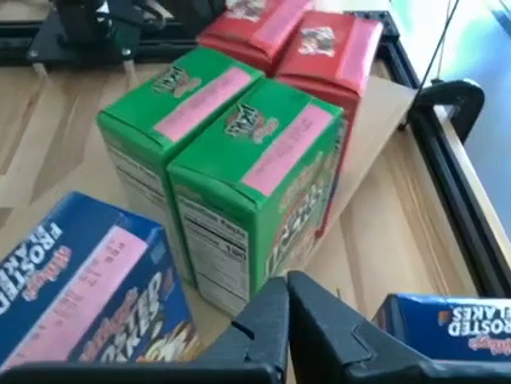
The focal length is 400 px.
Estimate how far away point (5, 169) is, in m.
0.378
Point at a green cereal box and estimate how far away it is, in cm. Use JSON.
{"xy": [251, 171], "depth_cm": 15.0}
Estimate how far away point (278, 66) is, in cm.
20.6
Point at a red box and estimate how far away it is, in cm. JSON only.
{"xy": [249, 34], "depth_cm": 20.4}
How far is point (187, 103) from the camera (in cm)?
17.4
